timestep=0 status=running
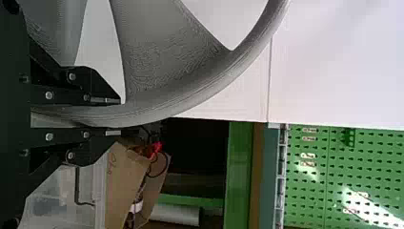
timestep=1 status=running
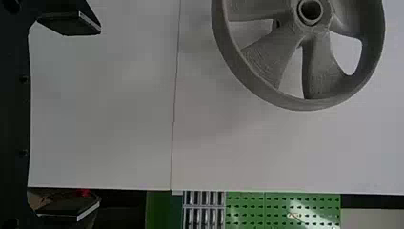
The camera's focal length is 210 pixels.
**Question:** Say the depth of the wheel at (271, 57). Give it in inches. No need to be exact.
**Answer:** 12 inches

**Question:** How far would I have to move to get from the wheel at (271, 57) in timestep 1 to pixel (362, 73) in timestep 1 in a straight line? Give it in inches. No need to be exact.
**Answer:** 6 inches

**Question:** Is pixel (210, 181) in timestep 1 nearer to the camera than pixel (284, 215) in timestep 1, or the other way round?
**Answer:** pixel (210, 181) in timestep 1

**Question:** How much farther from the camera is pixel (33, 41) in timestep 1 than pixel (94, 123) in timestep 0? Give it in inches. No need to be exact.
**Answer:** 10 inches

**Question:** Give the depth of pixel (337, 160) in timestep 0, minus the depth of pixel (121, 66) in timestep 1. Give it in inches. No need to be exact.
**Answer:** 31 inches

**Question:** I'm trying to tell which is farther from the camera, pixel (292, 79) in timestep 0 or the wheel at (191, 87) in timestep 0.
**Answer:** pixel (292, 79) in timestep 0

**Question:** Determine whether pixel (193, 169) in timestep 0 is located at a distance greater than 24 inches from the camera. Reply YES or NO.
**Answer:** YES

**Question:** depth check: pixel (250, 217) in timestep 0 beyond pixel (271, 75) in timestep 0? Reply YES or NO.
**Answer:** YES

